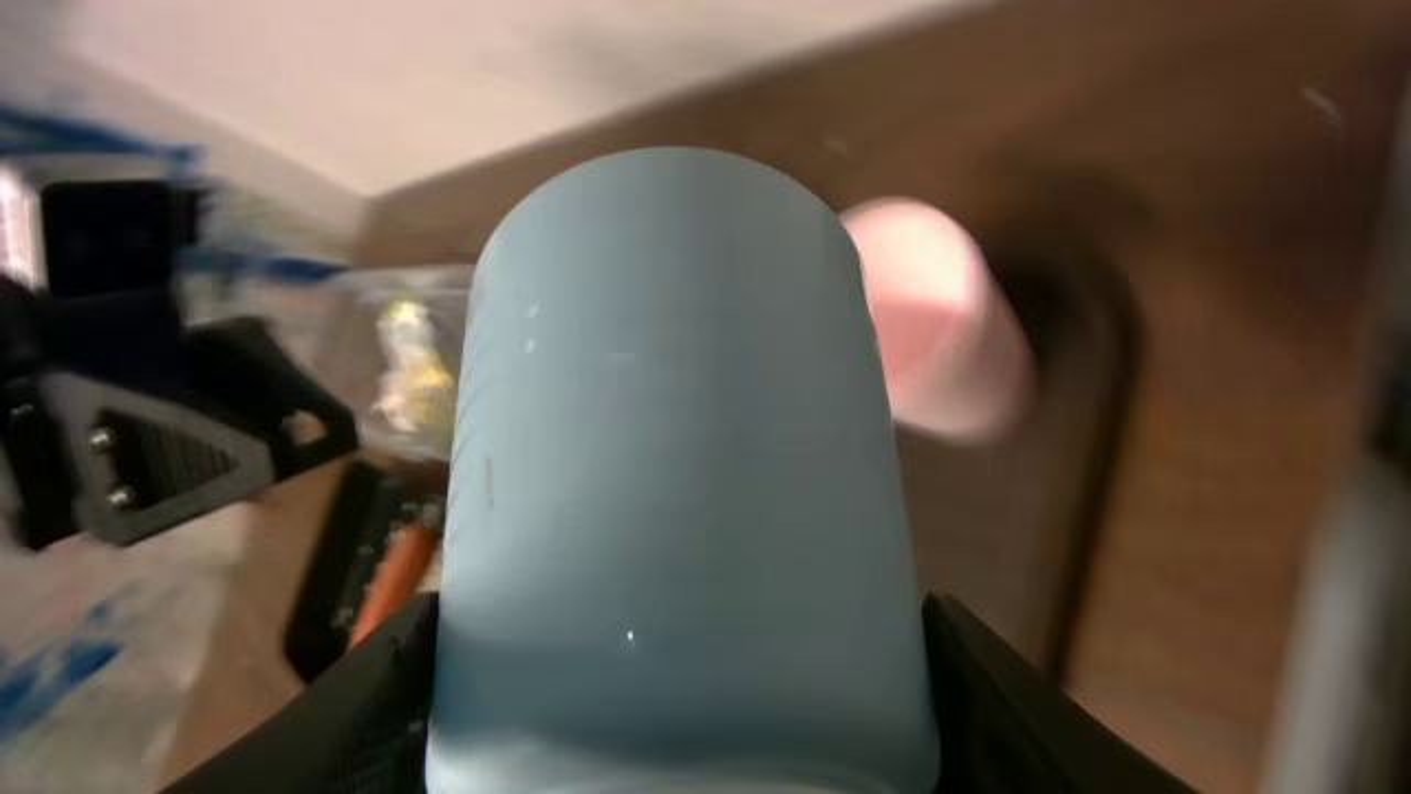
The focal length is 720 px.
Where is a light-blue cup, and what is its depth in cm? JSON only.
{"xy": [684, 651], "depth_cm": 6.9}
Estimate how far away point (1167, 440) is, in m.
0.255
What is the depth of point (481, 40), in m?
0.549
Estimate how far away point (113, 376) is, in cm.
22.9
